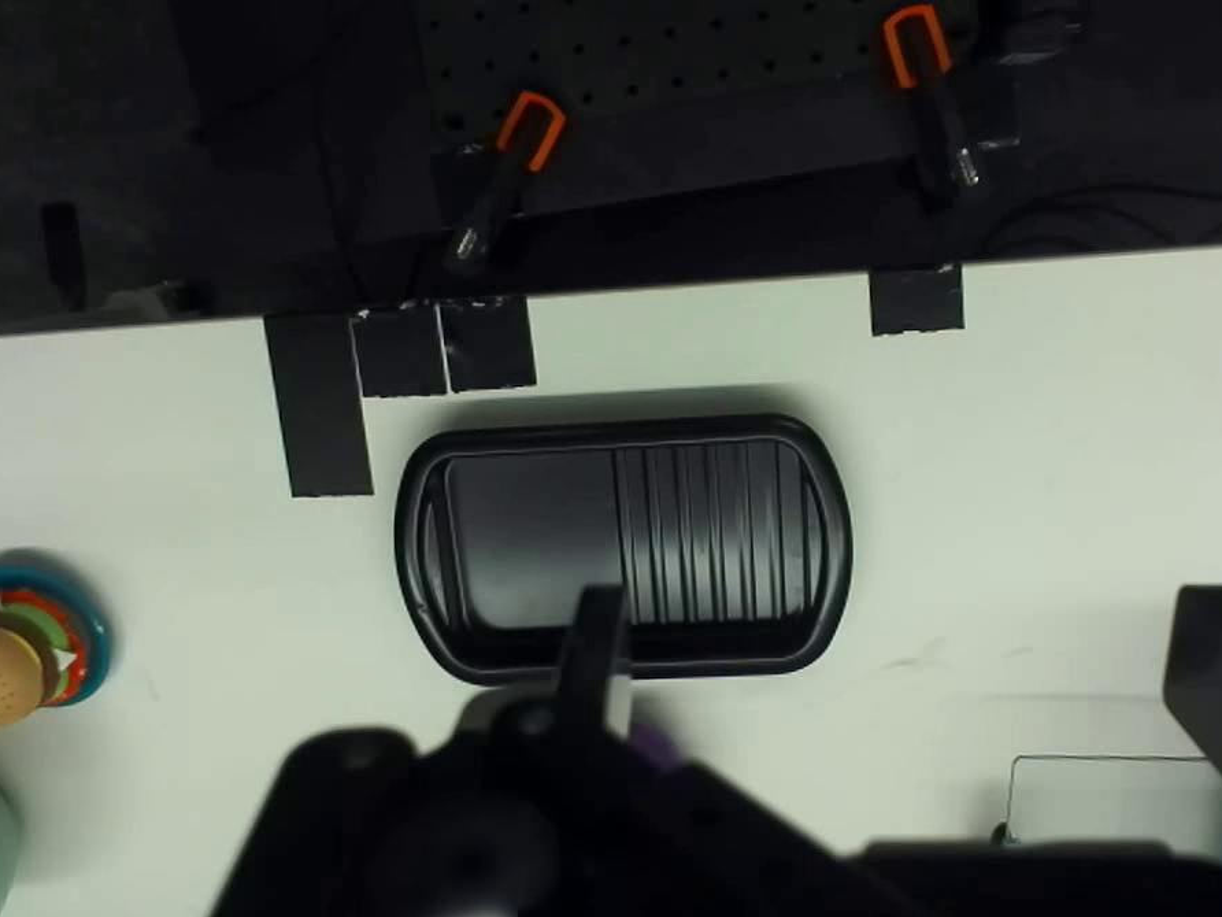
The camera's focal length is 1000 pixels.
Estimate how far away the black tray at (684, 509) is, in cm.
57.6
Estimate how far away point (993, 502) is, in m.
0.57
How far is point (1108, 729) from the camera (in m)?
0.61
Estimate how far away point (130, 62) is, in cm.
133.2
